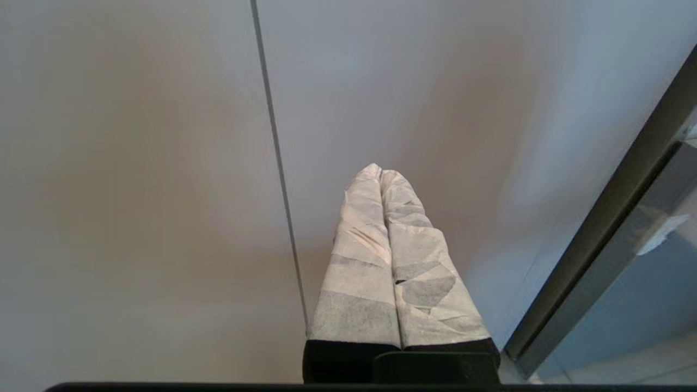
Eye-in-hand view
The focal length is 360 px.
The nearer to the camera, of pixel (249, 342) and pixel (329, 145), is pixel (329, 145).
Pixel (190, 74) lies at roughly 31.0 centimetres from the camera.
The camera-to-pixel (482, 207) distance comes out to 53.9 centimetres.
